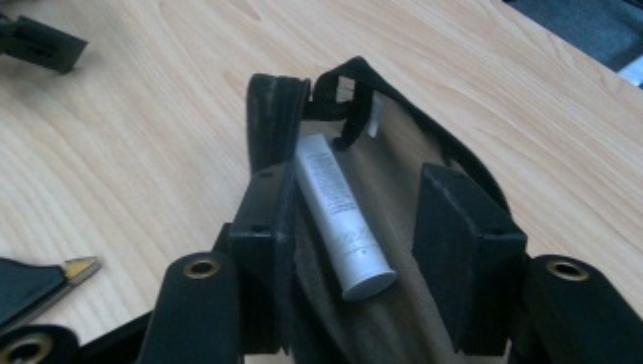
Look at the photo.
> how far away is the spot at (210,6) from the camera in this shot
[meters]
0.325m
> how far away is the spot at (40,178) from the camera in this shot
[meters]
0.225m
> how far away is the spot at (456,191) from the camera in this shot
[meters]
0.090m
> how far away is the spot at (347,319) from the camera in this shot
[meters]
0.202m
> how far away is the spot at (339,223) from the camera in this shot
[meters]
0.205m
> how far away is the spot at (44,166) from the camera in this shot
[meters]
0.229m
